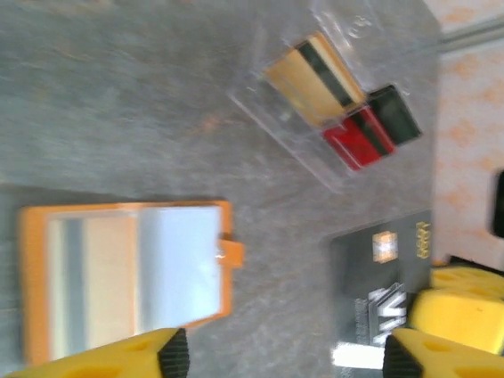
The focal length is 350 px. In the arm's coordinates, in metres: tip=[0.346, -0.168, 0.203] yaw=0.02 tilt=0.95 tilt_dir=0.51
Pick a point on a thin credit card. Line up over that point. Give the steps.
Thin credit card: pixel (380, 262)
Going straight down, the gripper lands at: (55, 264)
Error right in the picture: about 0.056 m
Error up in the picture: about 0.013 m
Picture right, in the arm's axes = (cos(yaw), sin(yaw)) = (cos(0.02), sin(0.02)) = (1.000, 0.020)
Picture up, in the arm's axes = (-sin(yaw), cos(yaw)) = (-0.020, 1.000)
Move = error right * picture right + error up * picture up = 0.056 * (1.000, 0.020) + 0.013 * (-0.020, 1.000) = (0.056, 0.014) m
Target = tip + move = (0.346, -0.168) + (0.056, 0.014) = (0.402, -0.154) m
Length of the move = sqrt(0.056^2 + 0.014^2) = 0.058 m
Lined up before moving (within 0.02 m)? 0.058 >= 0.02, so no
